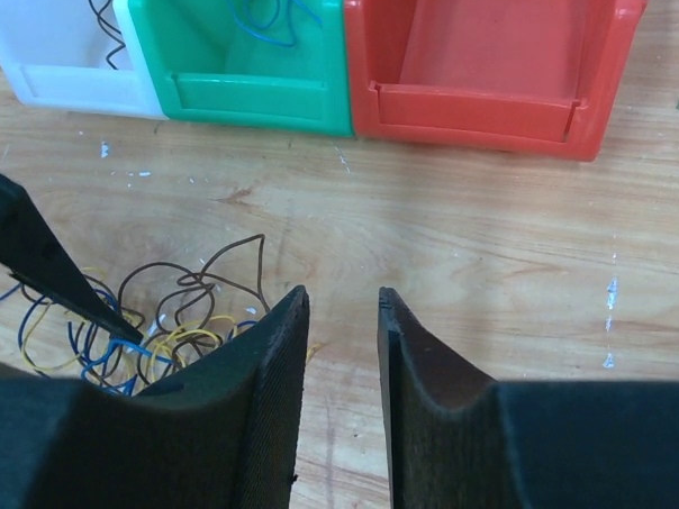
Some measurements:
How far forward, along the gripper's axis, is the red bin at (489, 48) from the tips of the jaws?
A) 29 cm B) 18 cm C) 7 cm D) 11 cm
B
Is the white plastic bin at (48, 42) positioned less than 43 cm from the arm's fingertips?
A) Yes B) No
A
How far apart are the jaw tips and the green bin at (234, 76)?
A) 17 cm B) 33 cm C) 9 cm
A
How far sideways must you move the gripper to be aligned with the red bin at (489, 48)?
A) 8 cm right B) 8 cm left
A
